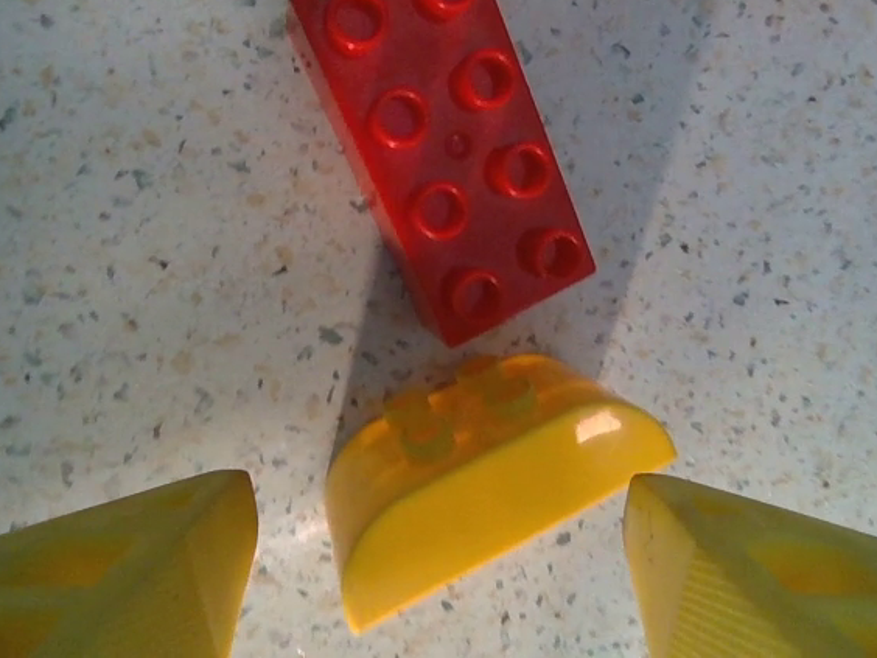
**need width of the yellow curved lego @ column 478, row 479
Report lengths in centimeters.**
About 3 cm, judging by the image.

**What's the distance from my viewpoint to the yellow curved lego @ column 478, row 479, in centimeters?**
Approximately 10 cm.

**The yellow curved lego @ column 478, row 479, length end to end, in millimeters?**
Best guess, 54 mm.

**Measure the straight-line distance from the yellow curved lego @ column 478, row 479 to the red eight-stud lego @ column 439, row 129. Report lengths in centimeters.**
~6 cm

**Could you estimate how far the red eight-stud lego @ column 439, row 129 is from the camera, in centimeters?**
I'd say 10 cm.

